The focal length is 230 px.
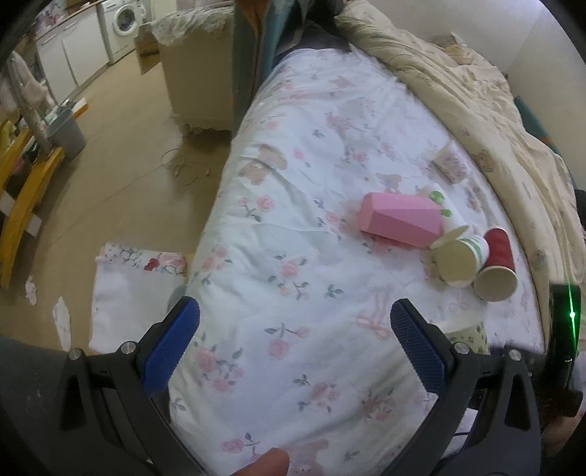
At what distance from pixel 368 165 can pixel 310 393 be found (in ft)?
1.064

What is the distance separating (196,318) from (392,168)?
361 mm

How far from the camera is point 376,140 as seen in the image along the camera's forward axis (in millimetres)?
364

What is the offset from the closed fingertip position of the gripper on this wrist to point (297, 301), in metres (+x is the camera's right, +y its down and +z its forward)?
(0.004, 0.033, 0.094)

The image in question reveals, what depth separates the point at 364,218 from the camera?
0.270 m

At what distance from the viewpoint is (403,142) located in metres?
0.385

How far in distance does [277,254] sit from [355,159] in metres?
0.206

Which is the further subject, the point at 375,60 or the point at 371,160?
the point at 375,60

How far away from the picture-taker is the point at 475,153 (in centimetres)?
40.9

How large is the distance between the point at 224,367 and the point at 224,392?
25 mm

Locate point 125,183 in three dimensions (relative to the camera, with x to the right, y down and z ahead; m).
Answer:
(-0.741, -0.226, 0.770)

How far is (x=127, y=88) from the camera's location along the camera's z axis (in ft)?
3.312

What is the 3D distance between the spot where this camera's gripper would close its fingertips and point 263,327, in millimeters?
92

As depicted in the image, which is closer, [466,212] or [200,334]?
[200,334]

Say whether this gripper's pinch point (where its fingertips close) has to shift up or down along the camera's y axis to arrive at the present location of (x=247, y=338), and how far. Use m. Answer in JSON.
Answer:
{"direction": "down", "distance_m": 0.061}

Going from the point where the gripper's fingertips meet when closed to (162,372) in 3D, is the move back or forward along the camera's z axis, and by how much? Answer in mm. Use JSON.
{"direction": "back", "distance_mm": 65}

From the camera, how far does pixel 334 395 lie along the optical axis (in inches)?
7.40

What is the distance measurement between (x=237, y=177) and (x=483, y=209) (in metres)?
0.503

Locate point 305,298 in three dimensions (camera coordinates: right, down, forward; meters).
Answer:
(0.012, 0.066, 0.228)

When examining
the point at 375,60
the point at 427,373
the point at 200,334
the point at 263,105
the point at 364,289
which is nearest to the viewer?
the point at 427,373

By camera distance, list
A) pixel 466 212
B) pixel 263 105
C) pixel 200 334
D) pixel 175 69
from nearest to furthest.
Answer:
pixel 200 334 < pixel 263 105 < pixel 466 212 < pixel 175 69

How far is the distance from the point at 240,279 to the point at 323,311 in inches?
3.65

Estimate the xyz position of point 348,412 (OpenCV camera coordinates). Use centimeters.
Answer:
(5.8, 19.0, 18.1)

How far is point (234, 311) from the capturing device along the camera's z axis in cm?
19.9

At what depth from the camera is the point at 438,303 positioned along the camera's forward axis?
266 mm

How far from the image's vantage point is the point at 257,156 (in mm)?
281

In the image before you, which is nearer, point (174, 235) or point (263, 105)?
point (263, 105)
